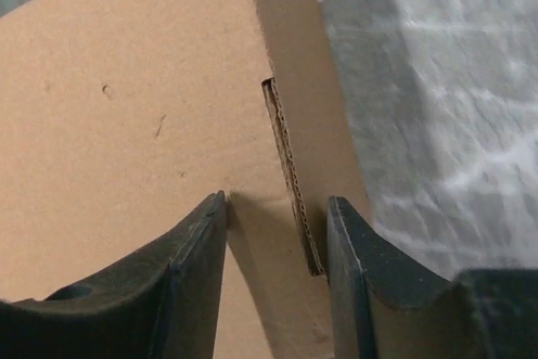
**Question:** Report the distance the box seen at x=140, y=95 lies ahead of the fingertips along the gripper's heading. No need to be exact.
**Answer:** I'd say 4 centimeters.

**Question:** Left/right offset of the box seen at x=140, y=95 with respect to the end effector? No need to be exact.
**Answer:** 5 centimeters left, approximately.

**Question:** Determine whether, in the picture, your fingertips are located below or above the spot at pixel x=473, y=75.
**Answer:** In the picture, the fingertips are below the spot at pixel x=473, y=75.

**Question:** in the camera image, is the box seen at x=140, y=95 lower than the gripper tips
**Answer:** No.

